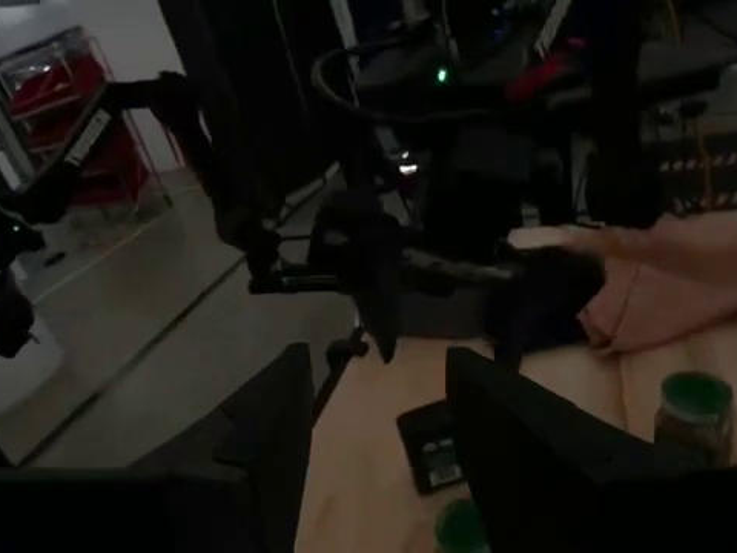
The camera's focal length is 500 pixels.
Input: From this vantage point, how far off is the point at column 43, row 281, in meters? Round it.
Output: Roughly 4.16 m.
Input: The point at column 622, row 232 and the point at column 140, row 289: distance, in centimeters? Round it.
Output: It's about 341 cm.
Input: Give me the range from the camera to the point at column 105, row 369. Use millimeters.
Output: About 2586 mm.
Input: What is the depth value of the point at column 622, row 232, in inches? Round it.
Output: 26 in.
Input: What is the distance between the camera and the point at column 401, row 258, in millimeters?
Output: Close to 318 mm.
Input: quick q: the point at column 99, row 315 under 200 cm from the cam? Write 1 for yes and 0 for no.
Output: 0
